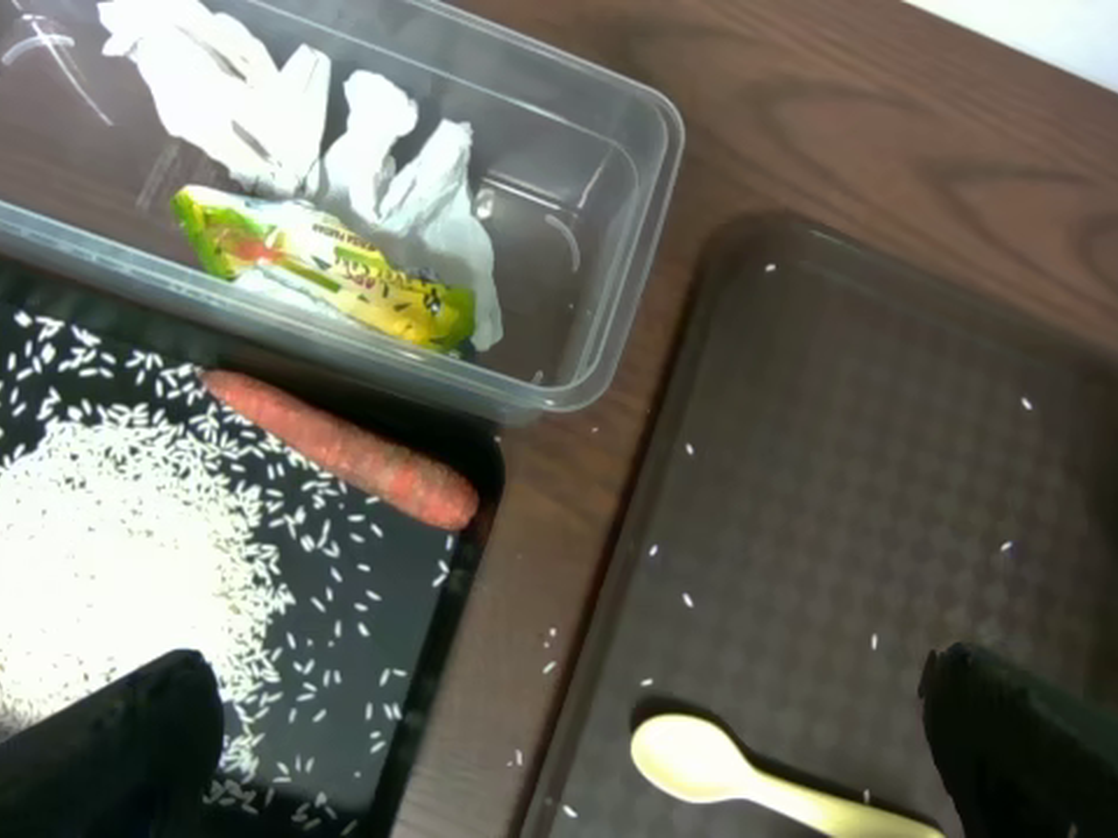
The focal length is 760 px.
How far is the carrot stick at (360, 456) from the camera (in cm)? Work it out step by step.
Real span ≈ 13.1 cm
Edges: (204, 378), (474, 513)
Apparent span = √((474 − 204)² + (513 − 378)²) = 302 px
Distance from the camera = focal length × real span ÷ apparent span = 760 × 13.1 ÷ 302 = 33.0 cm
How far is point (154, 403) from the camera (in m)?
0.33
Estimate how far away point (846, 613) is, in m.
0.36
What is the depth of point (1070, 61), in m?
0.45
